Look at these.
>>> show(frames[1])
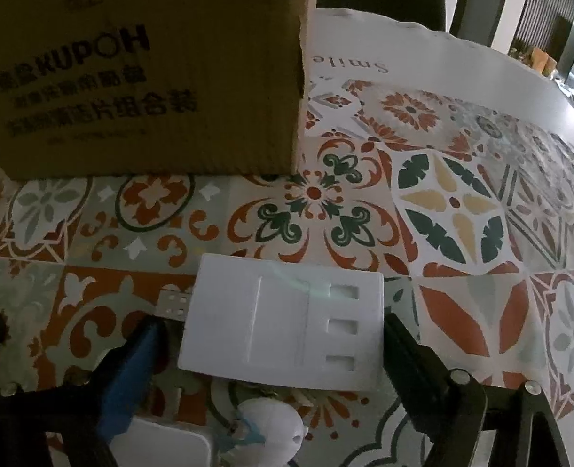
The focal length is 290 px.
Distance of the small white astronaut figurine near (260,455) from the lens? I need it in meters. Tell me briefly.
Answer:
Estimated at 0.069 m.
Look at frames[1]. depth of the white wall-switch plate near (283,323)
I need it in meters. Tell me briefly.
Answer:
Somewhere near 0.099 m.
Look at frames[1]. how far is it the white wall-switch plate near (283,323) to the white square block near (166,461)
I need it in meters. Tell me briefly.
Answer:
The distance is about 0.065 m.
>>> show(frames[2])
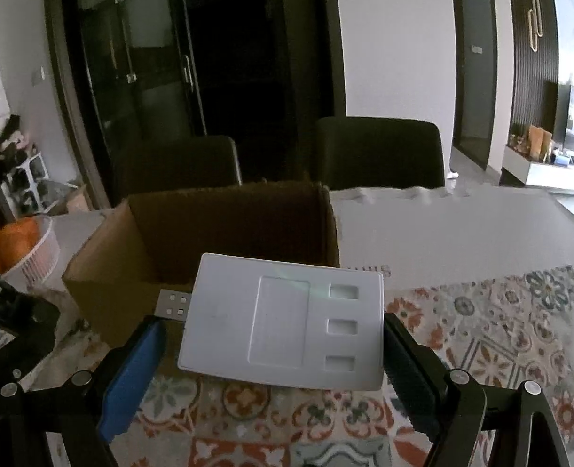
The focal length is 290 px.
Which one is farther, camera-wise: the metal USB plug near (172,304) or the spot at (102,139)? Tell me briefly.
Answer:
It would be the spot at (102,139).
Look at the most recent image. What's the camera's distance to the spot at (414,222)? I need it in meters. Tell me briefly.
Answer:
Approximately 0.484 m.
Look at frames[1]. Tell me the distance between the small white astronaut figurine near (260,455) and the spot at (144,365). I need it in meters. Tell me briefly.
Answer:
About 0.050 m.
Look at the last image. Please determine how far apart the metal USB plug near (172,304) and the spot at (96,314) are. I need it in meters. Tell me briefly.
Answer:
Estimated: 0.171 m.
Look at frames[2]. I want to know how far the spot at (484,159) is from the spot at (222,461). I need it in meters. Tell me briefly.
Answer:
Looks like 3.260 m.
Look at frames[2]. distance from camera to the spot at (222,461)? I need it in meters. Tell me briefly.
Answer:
Maybe 0.198 m.
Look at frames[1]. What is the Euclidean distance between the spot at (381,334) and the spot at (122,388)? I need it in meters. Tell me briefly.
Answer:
approx 0.090 m
